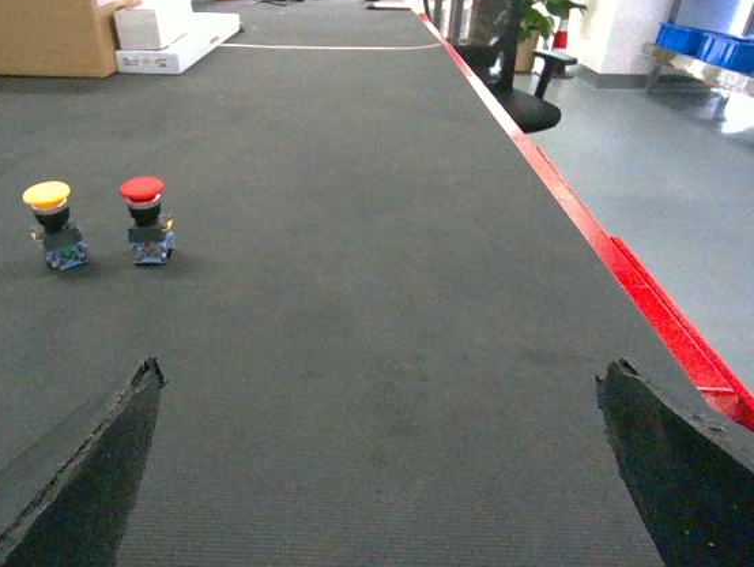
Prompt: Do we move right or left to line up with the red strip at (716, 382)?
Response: right

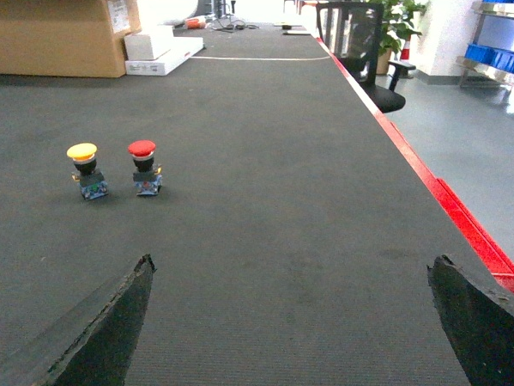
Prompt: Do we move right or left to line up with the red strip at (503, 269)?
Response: right

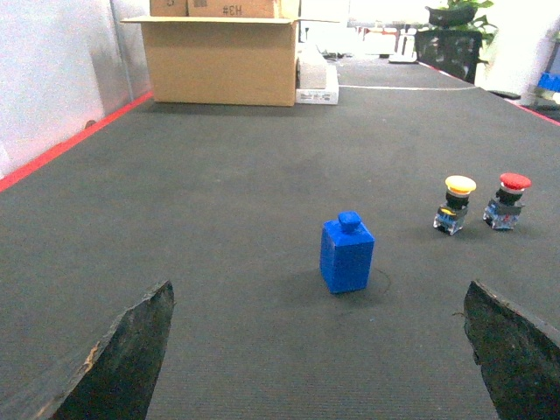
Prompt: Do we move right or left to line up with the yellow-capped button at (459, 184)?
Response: right

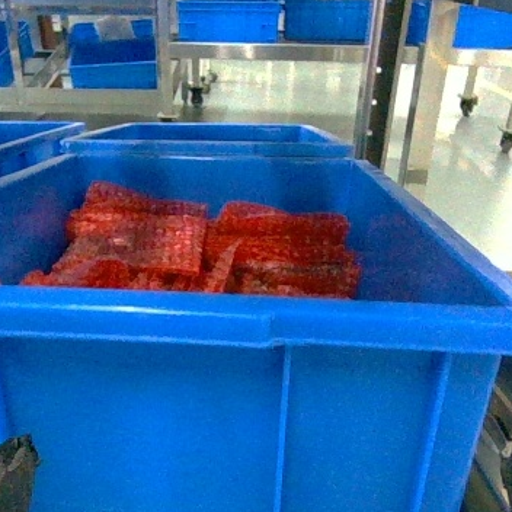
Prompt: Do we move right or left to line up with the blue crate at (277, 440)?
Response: right

